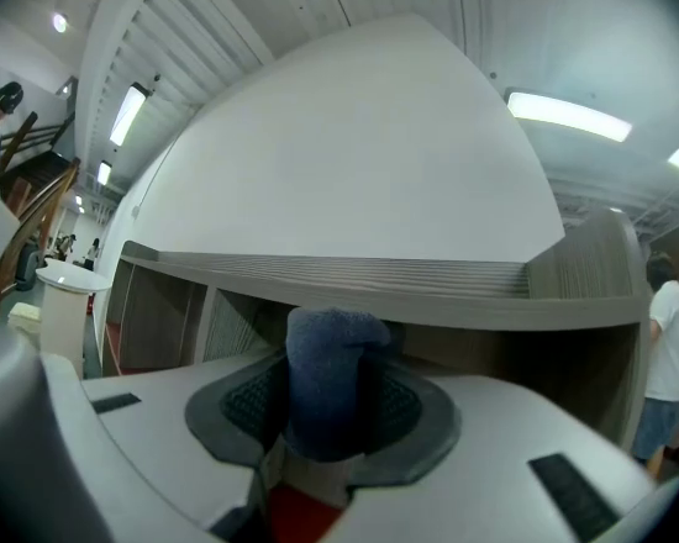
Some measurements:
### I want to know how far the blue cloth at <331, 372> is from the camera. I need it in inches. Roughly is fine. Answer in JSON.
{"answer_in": 3}

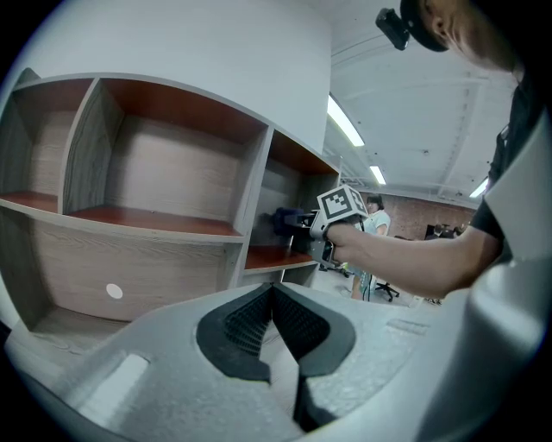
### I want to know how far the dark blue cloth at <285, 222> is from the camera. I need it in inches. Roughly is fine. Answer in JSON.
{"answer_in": 14}

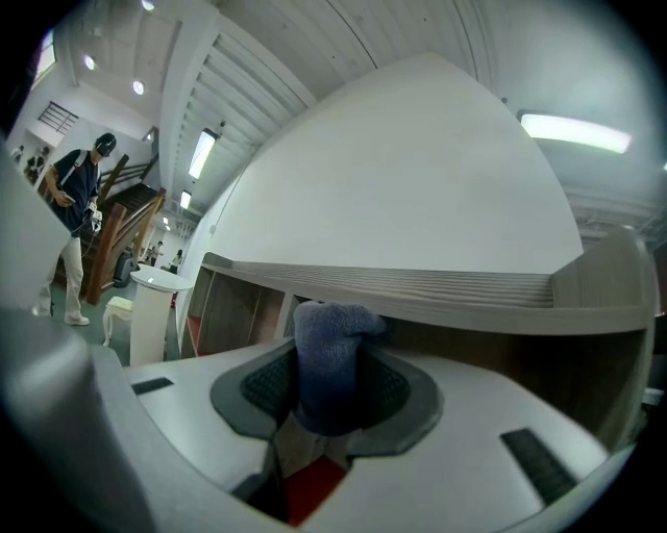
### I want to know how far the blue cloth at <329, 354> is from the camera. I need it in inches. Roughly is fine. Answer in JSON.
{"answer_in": 3}

